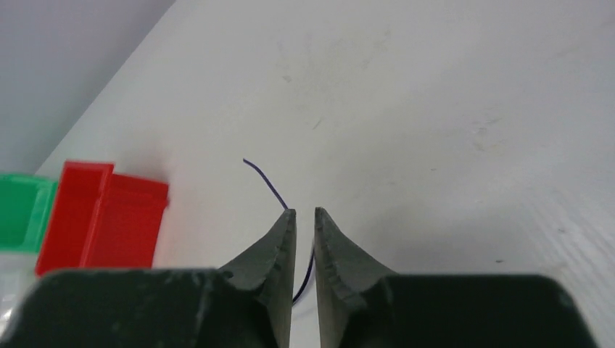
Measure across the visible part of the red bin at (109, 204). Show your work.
Actual span: about 13.9 cm
Edge pixels: (52, 213), (156, 240)
Span in the image = sqrt((156 - 52)^2 + (240 - 213)^2) = 107 px
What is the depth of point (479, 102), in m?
0.213
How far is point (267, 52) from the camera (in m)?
0.347
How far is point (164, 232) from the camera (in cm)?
38.1
